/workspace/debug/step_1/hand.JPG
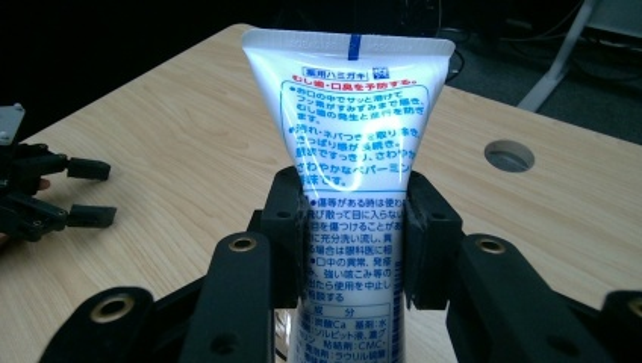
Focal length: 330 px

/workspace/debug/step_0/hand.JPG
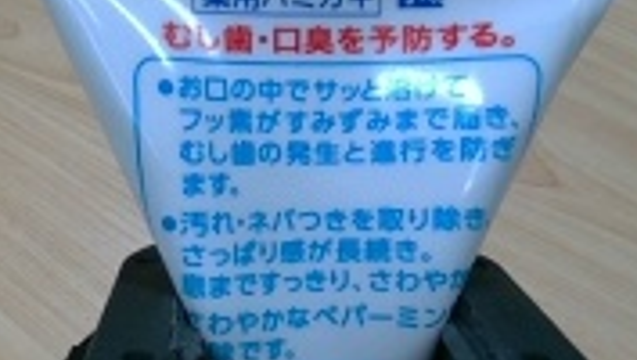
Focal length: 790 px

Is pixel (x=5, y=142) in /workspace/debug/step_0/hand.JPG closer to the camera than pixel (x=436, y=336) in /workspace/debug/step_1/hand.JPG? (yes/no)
No
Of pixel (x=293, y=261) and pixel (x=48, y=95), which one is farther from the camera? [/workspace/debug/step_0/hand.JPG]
pixel (x=48, y=95)
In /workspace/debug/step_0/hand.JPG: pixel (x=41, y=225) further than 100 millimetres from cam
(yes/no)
Yes
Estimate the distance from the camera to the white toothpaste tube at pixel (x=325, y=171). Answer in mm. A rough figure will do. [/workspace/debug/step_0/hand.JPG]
81
